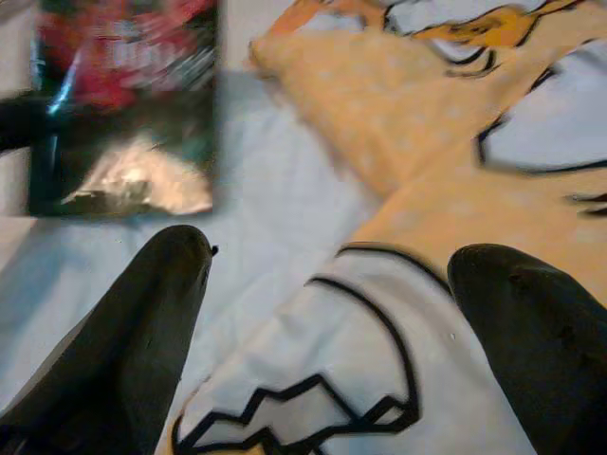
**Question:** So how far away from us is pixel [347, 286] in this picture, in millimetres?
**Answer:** Roughly 204 millimetres.

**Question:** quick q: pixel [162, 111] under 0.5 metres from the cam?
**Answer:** Yes.

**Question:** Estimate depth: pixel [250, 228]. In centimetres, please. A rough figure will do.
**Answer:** Estimated at 28 centimetres.

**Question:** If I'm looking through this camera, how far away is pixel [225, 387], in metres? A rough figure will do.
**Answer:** Looks like 0.20 metres.

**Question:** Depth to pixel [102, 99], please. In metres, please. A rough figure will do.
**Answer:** I'd estimate 0.30 metres.

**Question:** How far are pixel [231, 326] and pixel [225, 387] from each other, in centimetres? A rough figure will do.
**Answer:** Straight line: 4 centimetres.

